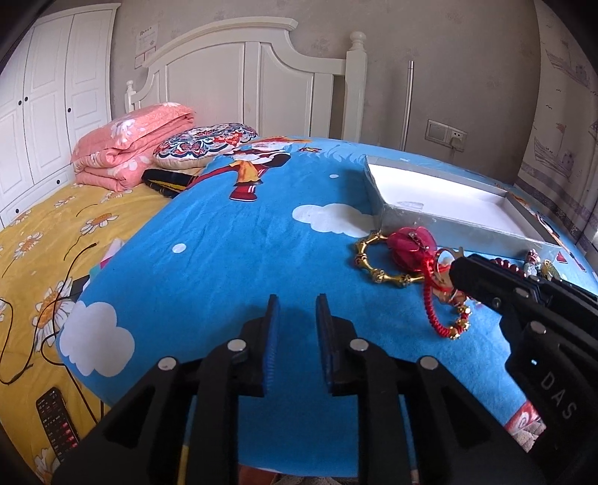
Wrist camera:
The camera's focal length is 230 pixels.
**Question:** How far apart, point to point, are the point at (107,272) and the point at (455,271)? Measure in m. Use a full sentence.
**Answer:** The 3D distance between the point at (107,272) and the point at (455,271) comes to 0.255 m.

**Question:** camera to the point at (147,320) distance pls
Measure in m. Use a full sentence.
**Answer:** In camera coordinates, the point at (147,320) has a depth of 0.119 m.

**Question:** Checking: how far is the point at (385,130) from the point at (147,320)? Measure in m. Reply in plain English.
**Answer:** Straight-line distance, the point at (385,130) to the point at (147,320): 0.947 m.

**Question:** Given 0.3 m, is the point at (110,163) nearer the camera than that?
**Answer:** No

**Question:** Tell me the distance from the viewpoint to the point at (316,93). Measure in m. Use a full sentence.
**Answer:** The camera's distance to the point at (316,93) comes out to 0.758 m.

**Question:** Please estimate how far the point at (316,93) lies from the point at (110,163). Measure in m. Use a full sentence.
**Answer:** Going straight from the point at (316,93) to the point at (110,163) covers 0.868 m.

